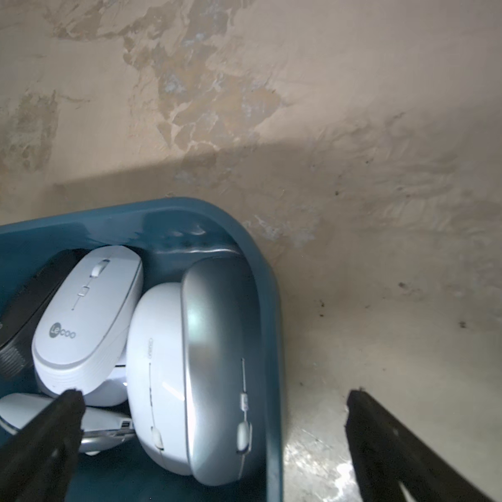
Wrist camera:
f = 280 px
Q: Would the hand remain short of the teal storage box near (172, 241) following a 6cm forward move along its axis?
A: yes
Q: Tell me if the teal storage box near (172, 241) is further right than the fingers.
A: no
